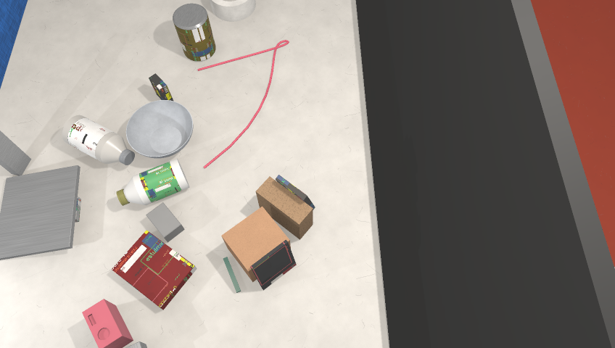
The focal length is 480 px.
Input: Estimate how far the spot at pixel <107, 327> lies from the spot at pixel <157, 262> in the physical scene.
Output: Approx. 13.6 cm
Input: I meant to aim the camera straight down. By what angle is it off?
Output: Approx. 26°
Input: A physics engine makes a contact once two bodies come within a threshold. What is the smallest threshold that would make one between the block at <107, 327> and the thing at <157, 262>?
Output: Approx. 4.2 cm
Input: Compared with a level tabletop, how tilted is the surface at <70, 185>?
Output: Approx. 8°
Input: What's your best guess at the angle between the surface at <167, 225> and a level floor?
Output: Approx. 0°
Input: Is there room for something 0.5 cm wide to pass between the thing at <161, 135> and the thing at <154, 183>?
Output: Yes
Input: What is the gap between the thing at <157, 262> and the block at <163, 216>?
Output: Approx. 0.6 cm
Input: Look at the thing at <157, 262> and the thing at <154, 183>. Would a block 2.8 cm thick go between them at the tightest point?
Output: Yes
